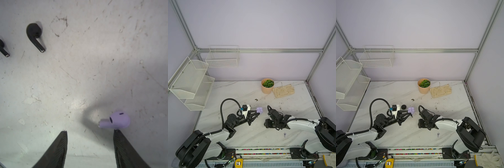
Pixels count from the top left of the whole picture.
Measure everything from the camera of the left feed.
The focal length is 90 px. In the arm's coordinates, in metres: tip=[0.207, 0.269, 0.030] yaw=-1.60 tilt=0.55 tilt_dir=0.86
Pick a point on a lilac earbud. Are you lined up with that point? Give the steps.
Lilac earbud: at (116, 120)
Going straight down, the gripper lands at: (93, 127)
Offset right in the picture: about 0.026 m
Offset up in the picture: about 0.017 m
Picture right, in the arm's axes = (cos(yaw), sin(yaw)) = (cos(-1.60), sin(-1.60)) = (-0.029, -1.000)
Picture up, in the arm's axes = (-sin(yaw), cos(yaw)) = (1.000, -0.029)
Move = offset right * picture right + offset up * picture up = 0.026 * (-0.029, -1.000) + 0.017 * (1.000, -0.029) = (0.016, -0.026) m
Goal = tip + move = (0.207, 0.269) + (0.016, -0.026) = (0.223, 0.243) m
Length of the move = sqrt(0.016^2 + (-0.026)^2) = 0.031 m
Lined up (within 0.02 m)? 0.031 >= 0.02, so no
